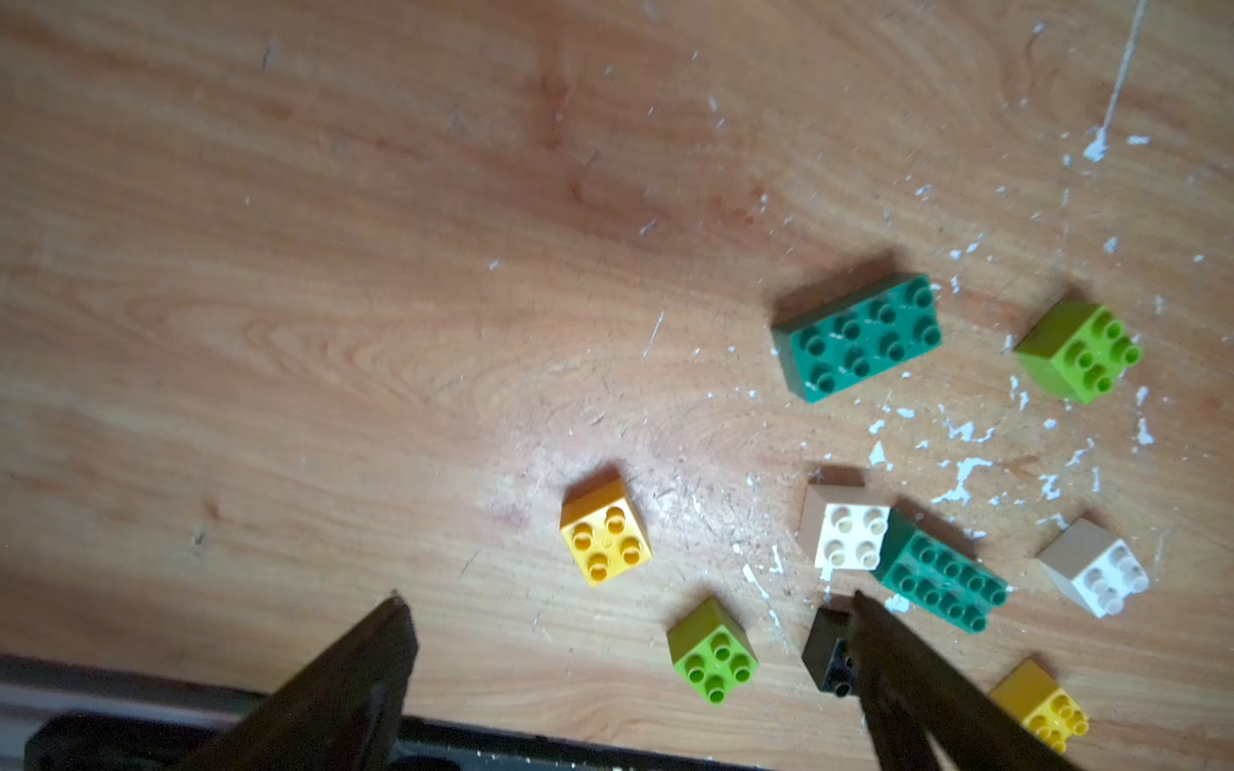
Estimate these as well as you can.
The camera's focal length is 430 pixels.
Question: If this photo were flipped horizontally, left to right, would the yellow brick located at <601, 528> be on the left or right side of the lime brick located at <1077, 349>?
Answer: right

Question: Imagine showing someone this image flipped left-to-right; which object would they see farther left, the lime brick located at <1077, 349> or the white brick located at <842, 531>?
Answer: the lime brick

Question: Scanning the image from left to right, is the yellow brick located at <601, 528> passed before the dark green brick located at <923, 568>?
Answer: yes

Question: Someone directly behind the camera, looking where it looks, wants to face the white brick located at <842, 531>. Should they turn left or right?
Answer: right

